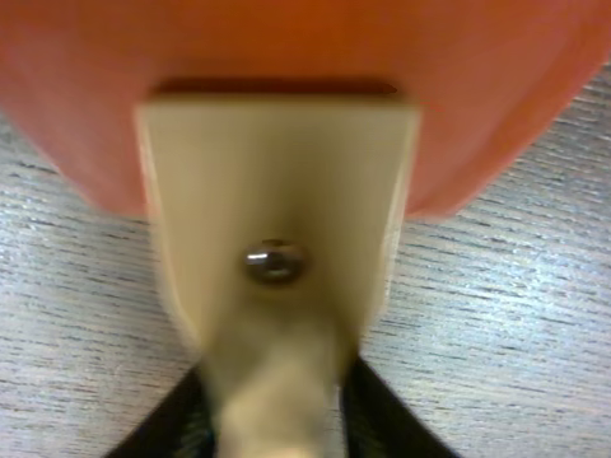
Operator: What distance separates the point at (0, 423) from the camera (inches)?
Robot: 4.1in
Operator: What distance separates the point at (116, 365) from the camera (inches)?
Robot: 3.7in
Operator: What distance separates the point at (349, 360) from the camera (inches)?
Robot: 3.5in
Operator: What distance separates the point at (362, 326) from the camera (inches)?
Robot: 3.4in
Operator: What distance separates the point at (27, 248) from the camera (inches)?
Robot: 3.0in
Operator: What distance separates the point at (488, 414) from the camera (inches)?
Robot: 4.2in
